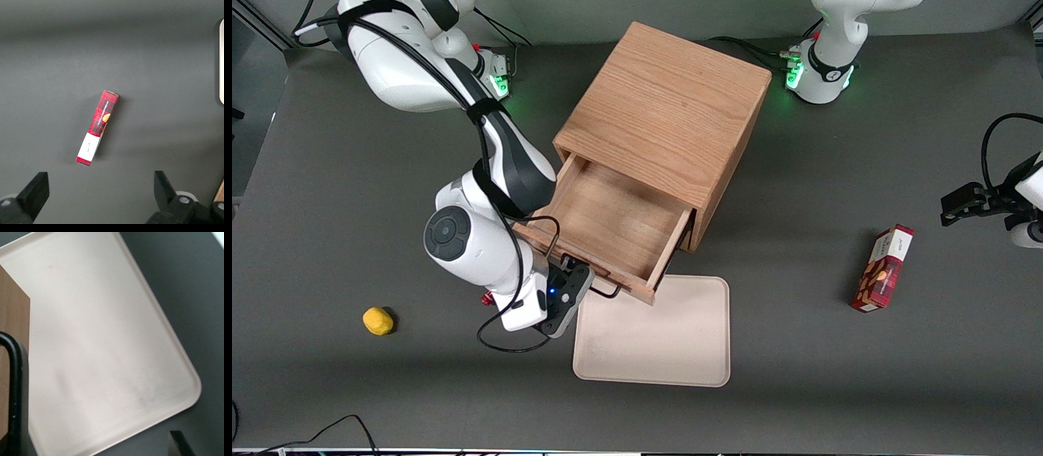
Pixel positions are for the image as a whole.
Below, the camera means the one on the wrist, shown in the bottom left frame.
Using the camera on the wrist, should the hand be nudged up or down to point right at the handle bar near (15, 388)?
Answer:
up
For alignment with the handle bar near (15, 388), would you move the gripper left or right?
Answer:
left
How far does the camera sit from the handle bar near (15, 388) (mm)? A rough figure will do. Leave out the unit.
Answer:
130
